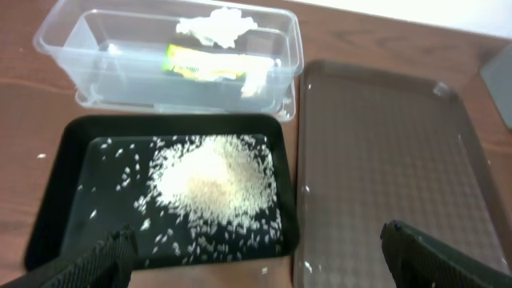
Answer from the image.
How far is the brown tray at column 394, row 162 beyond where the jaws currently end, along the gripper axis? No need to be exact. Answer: Approximately 27 cm.
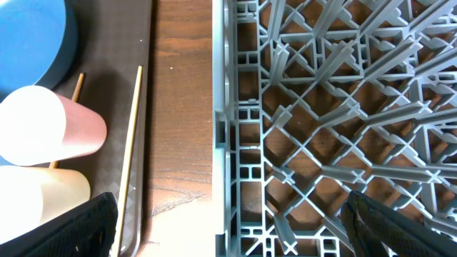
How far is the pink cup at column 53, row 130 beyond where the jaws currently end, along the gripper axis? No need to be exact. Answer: Approximately 12 cm.
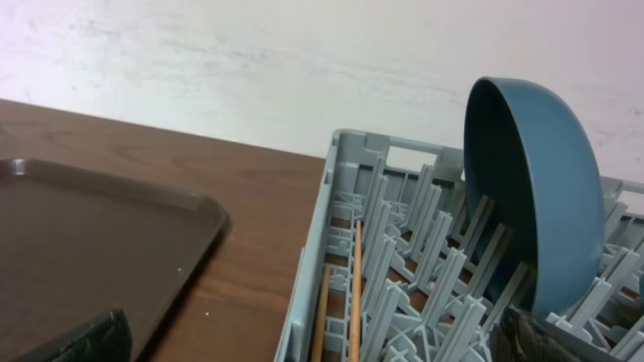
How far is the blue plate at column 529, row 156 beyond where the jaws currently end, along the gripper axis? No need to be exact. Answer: Approximately 14 cm.
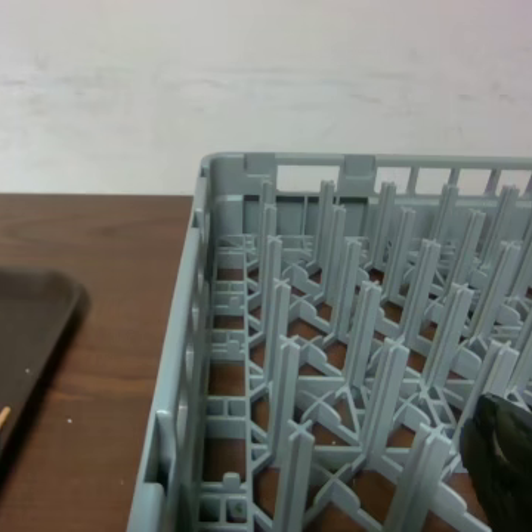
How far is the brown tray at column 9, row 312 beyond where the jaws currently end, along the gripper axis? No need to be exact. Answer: Approximately 27 cm.
